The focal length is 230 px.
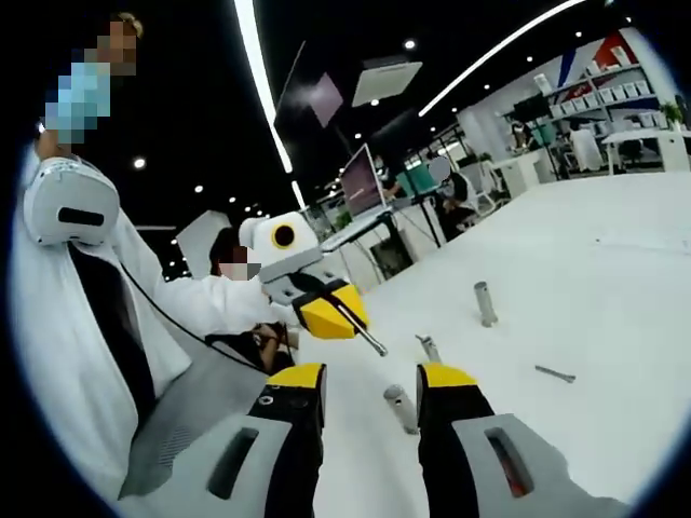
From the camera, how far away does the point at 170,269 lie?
4139 millimetres

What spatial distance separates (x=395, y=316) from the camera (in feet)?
1.478

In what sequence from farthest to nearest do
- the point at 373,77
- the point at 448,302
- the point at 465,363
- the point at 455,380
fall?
the point at 373,77 > the point at 448,302 > the point at 465,363 > the point at 455,380

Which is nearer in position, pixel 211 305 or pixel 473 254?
pixel 211 305

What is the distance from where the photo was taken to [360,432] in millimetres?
215

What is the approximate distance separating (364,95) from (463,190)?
6.760 feet

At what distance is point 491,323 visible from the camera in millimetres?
275

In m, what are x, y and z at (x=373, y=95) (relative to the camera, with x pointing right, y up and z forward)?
(0.183, 2.560, 2.796)

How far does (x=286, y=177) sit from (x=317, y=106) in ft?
14.941

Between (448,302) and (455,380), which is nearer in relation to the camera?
(455,380)

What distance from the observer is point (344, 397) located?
11.33 inches

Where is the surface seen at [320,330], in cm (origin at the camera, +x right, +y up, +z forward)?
(-3.1, -5.2, 16.7)

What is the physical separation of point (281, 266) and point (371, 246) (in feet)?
6.770

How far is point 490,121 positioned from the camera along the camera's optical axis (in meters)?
4.204

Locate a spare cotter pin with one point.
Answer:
(556, 373)

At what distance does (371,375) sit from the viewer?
314 mm

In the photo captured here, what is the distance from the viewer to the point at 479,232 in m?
0.650

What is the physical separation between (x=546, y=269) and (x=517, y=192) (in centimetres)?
330.1
